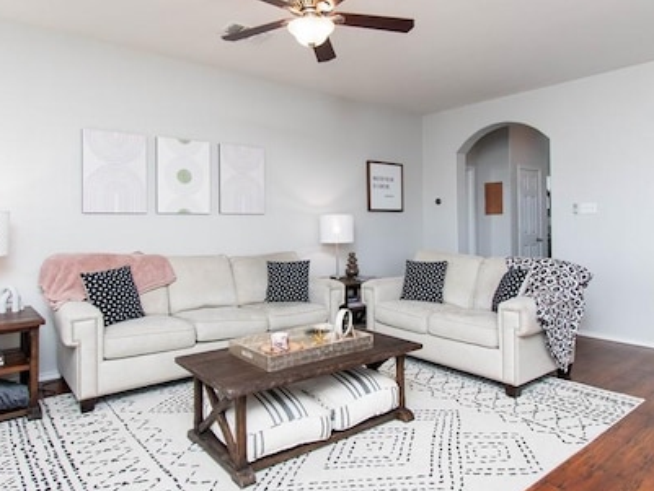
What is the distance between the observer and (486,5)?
315cm

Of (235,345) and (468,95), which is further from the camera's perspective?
(468,95)

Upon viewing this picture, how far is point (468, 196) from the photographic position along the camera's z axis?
6700mm

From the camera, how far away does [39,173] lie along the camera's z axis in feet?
12.2

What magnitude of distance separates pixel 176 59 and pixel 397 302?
2.94 meters

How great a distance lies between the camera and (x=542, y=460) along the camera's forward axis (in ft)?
7.89

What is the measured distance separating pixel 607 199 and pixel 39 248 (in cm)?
509

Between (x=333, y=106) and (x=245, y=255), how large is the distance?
2.05 meters

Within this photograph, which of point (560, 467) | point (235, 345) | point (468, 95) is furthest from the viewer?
point (468, 95)

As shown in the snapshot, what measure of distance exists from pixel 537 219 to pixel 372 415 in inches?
221

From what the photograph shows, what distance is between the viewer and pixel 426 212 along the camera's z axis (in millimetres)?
6633

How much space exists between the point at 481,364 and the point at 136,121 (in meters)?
3.40

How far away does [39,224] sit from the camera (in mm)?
3735

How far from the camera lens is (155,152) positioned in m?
4.26

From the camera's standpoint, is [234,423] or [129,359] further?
[129,359]

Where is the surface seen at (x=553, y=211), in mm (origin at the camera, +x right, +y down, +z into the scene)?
(2481, -383, 5196)

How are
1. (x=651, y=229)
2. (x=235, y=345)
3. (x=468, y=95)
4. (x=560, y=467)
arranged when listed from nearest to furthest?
(x=560, y=467)
(x=235, y=345)
(x=651, y=229)
(x=468, y=95)

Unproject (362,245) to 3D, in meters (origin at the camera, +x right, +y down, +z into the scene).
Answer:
(0.45, -0.01, 5.92)

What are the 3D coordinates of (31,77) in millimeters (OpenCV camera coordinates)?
(-2224, -1276, 3657)

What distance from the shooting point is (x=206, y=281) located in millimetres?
4148

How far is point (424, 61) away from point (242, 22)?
1721 mm

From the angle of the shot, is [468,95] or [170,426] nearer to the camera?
[170,426]

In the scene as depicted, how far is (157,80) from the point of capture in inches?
167
